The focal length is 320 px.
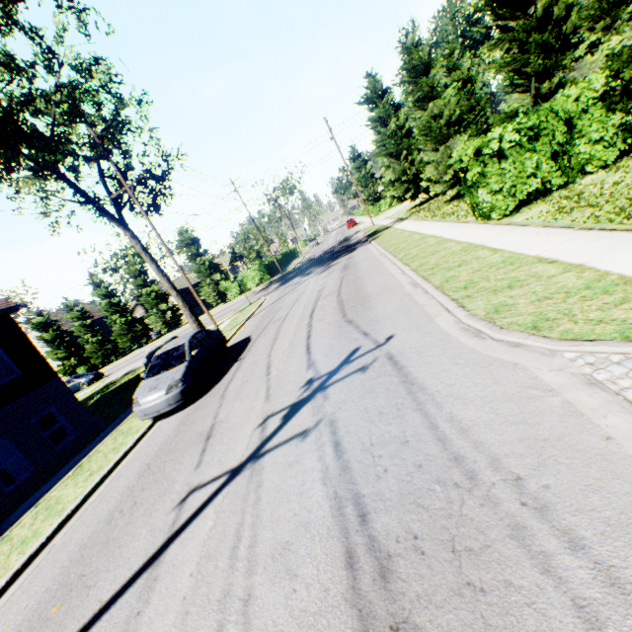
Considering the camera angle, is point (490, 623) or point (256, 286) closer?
point (490, 623)

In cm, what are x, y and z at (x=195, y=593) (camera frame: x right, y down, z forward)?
(-129, 296, 336)

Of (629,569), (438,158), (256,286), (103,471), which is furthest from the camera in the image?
(256,286)

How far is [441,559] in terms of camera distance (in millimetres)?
2504

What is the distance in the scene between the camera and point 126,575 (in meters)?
4.15

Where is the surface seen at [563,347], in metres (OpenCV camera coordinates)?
(3.01, 0.38, 3.85)

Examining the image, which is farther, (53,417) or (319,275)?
(319,275)

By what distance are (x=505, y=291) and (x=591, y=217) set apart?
3.51 metres

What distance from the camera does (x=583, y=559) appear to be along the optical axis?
2.10 m

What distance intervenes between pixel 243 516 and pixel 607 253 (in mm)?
6979

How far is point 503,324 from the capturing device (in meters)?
4.92

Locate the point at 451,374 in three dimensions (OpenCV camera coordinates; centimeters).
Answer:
(196, 85, 456)

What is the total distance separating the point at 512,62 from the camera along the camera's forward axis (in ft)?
48.1

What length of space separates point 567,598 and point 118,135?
22.6m

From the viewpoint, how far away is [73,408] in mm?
14086

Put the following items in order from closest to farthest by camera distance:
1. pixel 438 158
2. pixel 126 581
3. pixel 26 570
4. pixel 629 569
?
pixel 629 569, pixel 126 581, pixel 26 570, pixel 438 158

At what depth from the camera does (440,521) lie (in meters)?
2.77

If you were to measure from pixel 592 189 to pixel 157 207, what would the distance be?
24.2 metres

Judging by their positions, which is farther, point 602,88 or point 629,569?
point 602,88

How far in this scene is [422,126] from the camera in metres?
20.0

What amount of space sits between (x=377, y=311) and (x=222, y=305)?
33.9 meters

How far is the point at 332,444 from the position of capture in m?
4.46

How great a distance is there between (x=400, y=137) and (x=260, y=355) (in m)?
26.1
